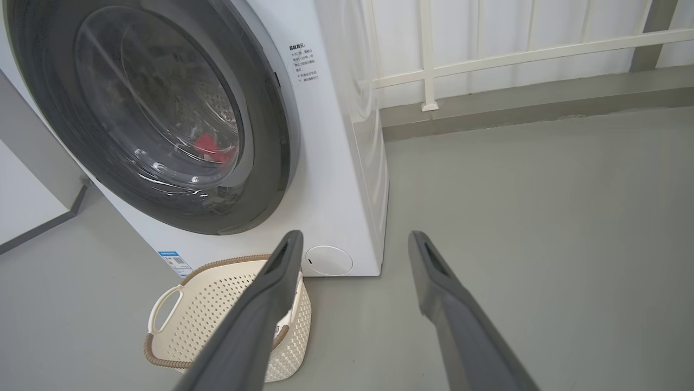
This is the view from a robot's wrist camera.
- need distance the spot at (140, 114) to the spot at (268, 146)
a: 341 millimetres
b: 645 millimetres
- a
- What's the depth to the spot at (268, 146)?
a: 714 millimetres
b: 387 millimetres
- b
- What is the depth value of the spot at (159, 130)?
a: 207 millimetres
b: 907 millimetres
c: 339 millimetres
d: 554 millimetres
- d
- What is the distance between the camera and the spot at (507, 259)?
a: 566 millimetres
b: 1118 millimetres
- a
- Which is nearer in depth, the spot at (531, 224) or the spot at (479, 131)?
a: the spot at (531, 224)
b: the spot at (479, 131)
- a
- What's the depth to the spot at (140, 114)?
a: 806 millimetres
b: 525 millimetres
- b
- depth from camera for the spot at (397, 239)
a: 694 millimetres
b: 1471 millimetres
- a
